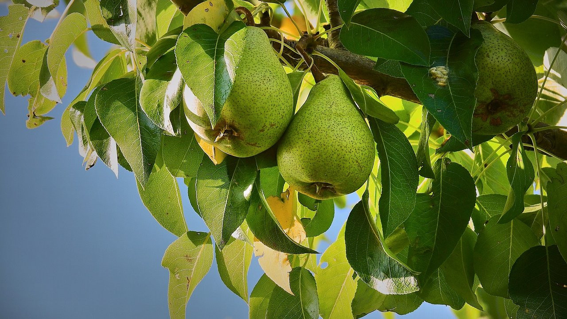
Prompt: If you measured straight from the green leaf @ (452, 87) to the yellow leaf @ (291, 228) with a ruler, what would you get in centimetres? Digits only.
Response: 16.6

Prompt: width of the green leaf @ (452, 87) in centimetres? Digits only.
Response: 4.3

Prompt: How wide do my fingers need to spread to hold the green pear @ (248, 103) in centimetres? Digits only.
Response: 6.8

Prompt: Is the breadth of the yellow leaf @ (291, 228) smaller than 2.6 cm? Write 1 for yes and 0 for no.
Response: 0

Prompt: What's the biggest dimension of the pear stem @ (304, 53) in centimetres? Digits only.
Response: 3.6

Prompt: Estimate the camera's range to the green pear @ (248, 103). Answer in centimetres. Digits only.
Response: 40.1

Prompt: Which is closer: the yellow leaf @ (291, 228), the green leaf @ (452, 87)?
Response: green leaf

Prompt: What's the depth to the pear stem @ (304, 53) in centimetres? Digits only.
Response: 48.1

